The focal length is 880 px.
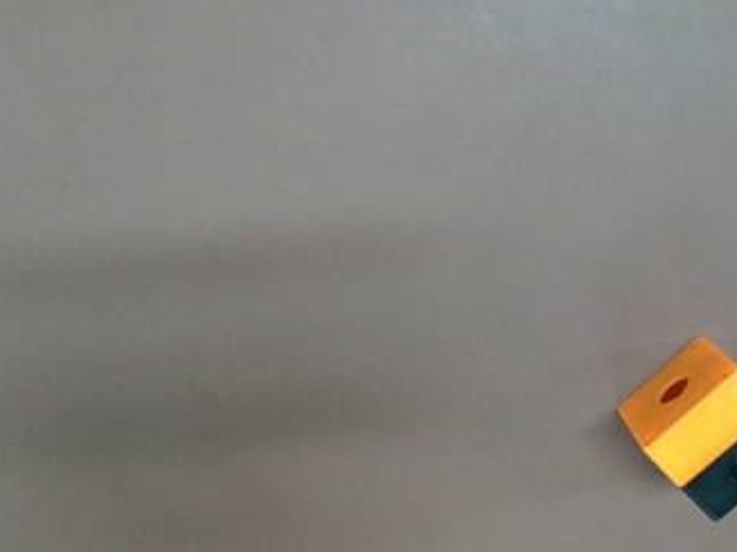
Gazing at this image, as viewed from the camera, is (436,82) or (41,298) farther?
(41,298)

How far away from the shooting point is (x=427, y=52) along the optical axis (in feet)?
1.71

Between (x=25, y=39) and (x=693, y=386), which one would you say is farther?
(x=25, y=39)

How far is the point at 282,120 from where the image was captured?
53.3 cm

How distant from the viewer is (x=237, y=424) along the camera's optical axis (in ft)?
1.88

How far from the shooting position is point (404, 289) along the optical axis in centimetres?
54.8

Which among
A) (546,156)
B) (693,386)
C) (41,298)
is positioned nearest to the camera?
(693,386)

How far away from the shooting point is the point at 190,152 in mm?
541

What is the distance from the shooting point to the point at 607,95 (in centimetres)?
51.7

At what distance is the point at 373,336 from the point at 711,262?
0.21 m

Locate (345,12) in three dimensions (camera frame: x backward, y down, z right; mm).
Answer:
(-519, -152, -12)

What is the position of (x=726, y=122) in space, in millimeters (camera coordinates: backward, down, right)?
(-515, -91, 213)

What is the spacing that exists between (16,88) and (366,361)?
0.881 feet

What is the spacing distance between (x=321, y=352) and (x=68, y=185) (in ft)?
0.61

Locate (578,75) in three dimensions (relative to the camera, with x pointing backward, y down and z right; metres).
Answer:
(-0.516, -0.117, 0.123)

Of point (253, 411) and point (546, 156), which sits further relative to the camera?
point (253, 411)

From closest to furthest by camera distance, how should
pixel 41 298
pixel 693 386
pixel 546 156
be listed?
pixel 693 386 < pixel 546 156 < pixel 41 298

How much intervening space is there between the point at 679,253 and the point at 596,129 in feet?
0.30

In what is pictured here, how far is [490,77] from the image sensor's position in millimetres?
520

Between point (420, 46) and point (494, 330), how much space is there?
0.18 meters

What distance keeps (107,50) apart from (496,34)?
0.23 metres

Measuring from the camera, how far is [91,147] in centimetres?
54.4

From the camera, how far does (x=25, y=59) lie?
0.54 meters
